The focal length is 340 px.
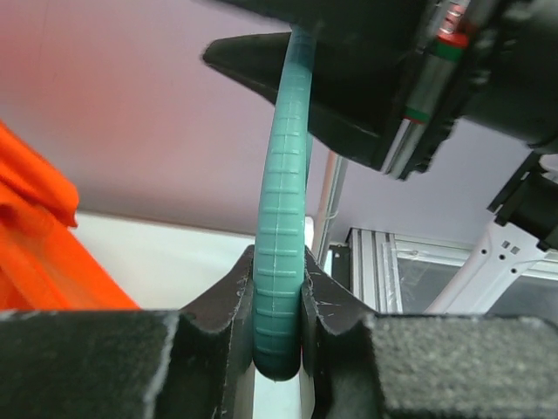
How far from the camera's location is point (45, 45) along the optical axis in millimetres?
511

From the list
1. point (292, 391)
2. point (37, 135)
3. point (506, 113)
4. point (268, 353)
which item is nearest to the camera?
point (268, 353)

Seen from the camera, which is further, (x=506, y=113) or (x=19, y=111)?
(x=19, y=111)

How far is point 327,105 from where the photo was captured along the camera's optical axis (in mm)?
128

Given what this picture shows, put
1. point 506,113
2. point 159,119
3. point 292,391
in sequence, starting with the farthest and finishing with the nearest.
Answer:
point 159,119, point 292,391, point 506,113

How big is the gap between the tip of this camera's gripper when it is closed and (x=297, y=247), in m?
0.044

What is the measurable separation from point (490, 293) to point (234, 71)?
1.252ft

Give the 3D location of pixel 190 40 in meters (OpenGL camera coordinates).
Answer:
(-0.130, 0.243, -0.480)

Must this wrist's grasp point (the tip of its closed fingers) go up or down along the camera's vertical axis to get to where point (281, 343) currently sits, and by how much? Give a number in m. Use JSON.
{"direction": "down", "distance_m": 0.021}

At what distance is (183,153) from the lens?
2.053 feet

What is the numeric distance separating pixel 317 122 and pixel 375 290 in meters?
0.558

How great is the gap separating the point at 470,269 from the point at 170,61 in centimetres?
49.7

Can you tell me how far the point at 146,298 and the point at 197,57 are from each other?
41.0 cm

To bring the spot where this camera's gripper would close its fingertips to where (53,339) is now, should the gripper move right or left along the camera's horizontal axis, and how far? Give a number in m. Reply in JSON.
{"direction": "left", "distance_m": 0.021}

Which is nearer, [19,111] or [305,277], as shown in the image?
[305,277]

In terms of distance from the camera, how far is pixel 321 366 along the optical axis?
0.207 feet

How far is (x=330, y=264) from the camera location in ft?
2.252

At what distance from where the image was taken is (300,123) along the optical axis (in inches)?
4.68

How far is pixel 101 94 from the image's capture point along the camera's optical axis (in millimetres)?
559

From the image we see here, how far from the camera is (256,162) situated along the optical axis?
0.622m

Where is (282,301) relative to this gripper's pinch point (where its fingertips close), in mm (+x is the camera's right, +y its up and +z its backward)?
(2, -9, 47)

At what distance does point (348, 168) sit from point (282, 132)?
51.6 cm

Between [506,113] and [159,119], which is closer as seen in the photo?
[506,113]

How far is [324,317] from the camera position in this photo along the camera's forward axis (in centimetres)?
7.3

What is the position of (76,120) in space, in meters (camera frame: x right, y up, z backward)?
(-0.368, 0.164, -0.603)

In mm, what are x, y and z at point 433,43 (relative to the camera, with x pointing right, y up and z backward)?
(42, 47, -94)

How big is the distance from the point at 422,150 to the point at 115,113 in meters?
0.586
